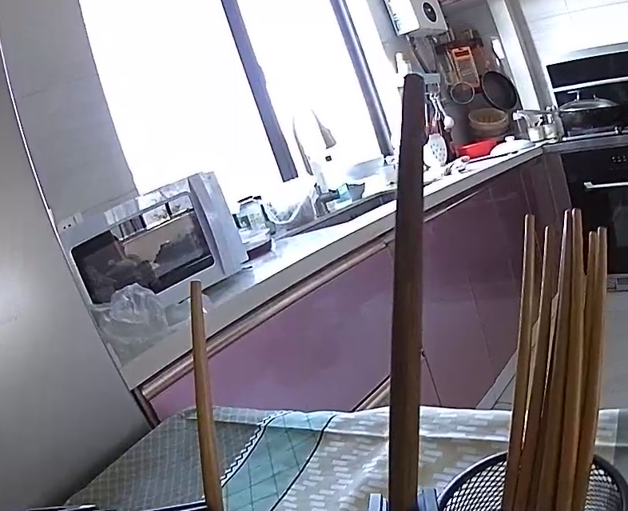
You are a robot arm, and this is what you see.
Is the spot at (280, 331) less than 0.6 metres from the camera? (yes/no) no
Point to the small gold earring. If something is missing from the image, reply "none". none
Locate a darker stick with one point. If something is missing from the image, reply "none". (406, 331)
